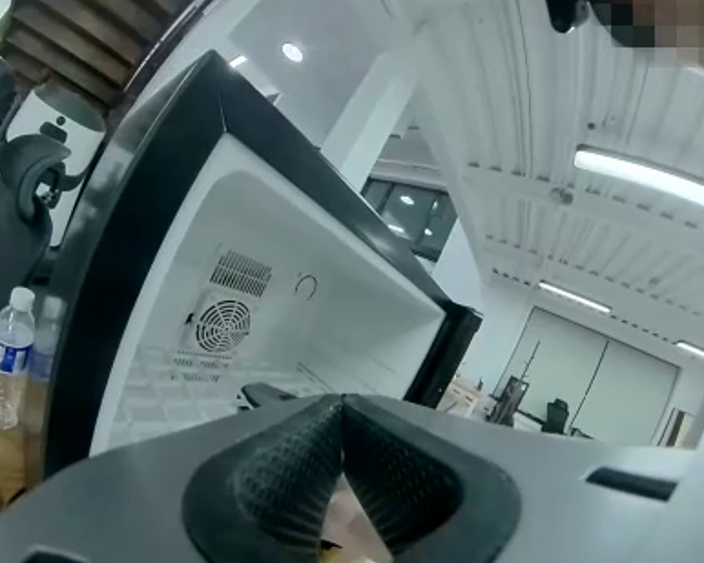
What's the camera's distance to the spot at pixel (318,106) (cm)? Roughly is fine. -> Roughly 275cm.
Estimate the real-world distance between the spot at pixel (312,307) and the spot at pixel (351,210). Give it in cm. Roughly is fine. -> Roughly 35cm.
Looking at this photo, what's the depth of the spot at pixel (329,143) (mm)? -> Roughly 1433mm.
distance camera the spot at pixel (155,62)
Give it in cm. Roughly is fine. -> Roughly 161cm.
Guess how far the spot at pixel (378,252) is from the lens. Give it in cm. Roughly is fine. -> Roughly 20cm.
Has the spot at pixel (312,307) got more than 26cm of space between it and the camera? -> Yes.
